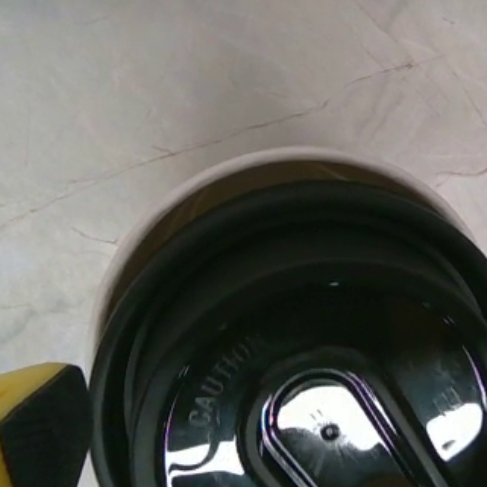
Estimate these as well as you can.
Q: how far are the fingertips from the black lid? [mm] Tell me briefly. About 11 millimeters from the black lid.
